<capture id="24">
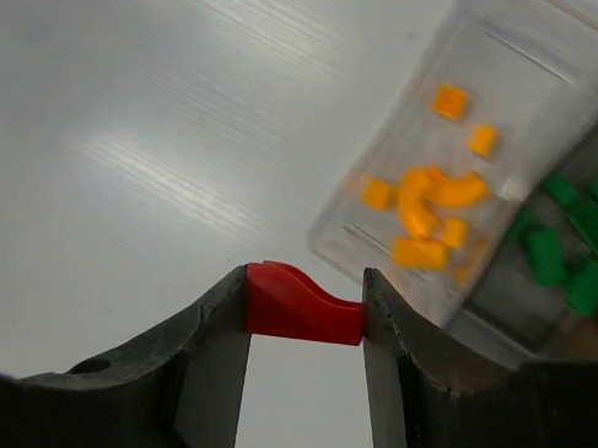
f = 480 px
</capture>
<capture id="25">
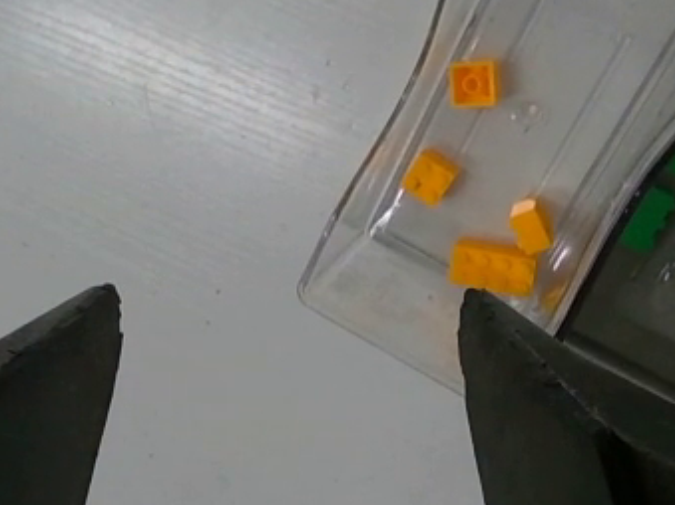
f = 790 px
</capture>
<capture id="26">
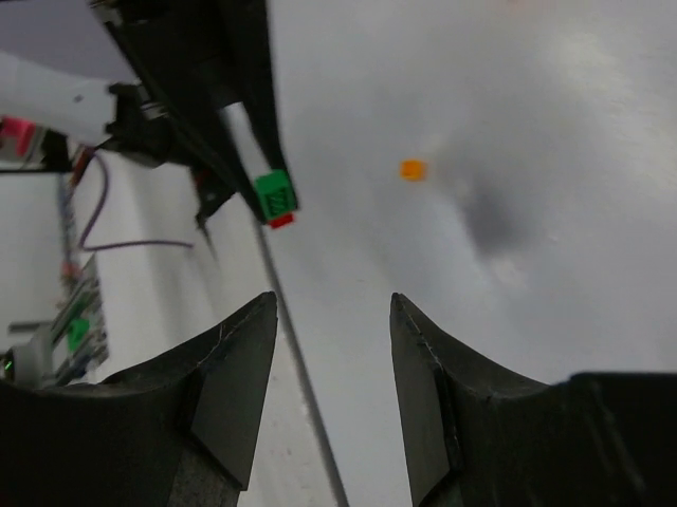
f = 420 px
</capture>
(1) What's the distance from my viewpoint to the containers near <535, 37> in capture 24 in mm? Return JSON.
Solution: {"estimate_mm": 264}
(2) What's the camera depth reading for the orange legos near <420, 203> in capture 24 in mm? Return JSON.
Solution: {"estimate_mm": 284}
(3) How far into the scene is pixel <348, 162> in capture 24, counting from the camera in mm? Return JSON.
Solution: {"estimate_mm": 301}
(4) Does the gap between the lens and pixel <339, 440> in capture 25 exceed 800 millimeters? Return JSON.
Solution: {"estimate": false}
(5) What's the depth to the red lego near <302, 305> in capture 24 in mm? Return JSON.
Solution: {"estimate_mm": 138}
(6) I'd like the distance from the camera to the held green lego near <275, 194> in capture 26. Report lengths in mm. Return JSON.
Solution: {"estimate_mm": 225}
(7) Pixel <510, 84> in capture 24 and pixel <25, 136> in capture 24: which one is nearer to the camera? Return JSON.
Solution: {"estimate": "pixel <510, 84> in capture 24"}
